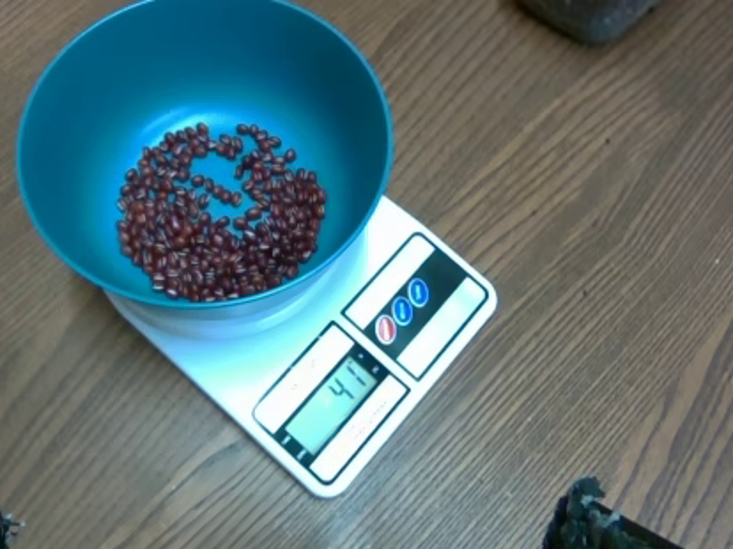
what depth is the blue bowl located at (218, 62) at
0.313 meters
what depth is the white scale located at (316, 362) at
0.303 meters
In which direction and by how much should the end effector translate sideways to align with the white scale?
0.016 meters to the right
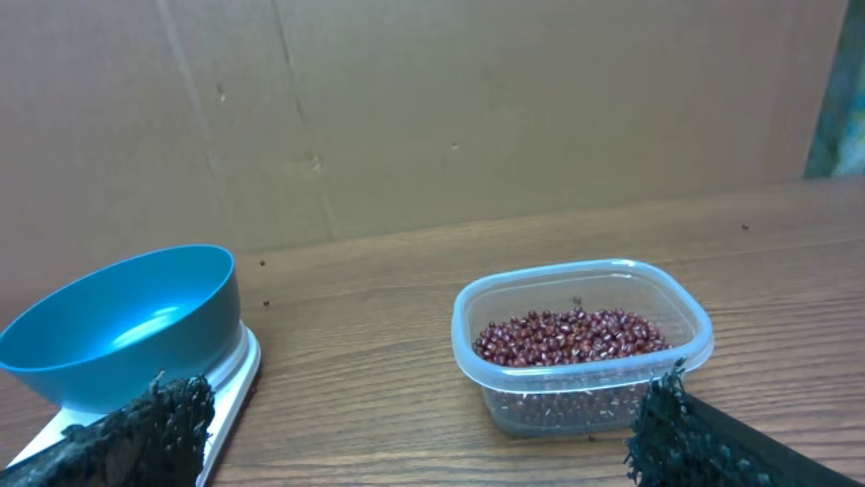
what depth is the blue bowl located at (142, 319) at
0.414 meters
what depth is the white scale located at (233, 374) at
0.361 meters
In which direction and by how much should the end effector translate sideways to align with the white scale?
0.164 meters to the left
